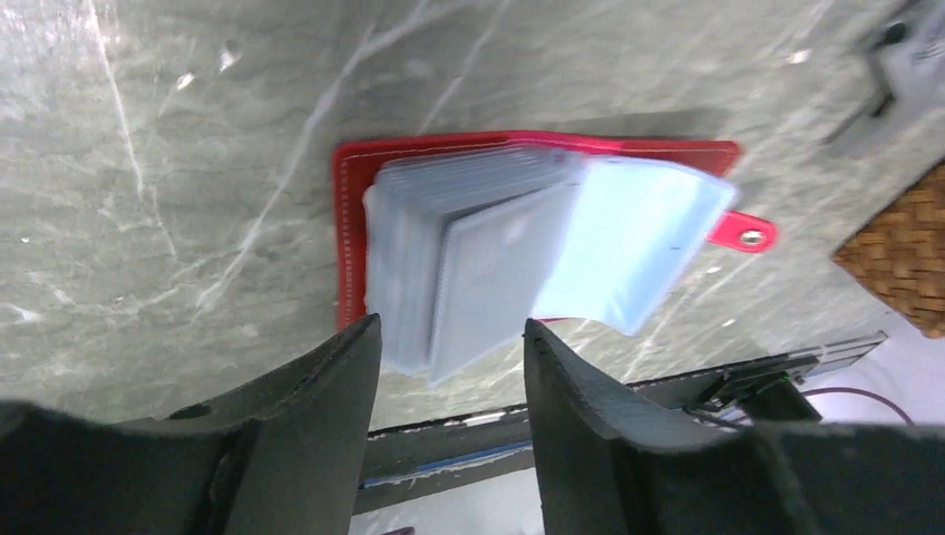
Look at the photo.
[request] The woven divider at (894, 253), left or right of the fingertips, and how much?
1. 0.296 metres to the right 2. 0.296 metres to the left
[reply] 1
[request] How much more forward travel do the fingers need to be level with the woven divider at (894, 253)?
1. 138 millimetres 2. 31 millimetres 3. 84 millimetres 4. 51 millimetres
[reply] 1
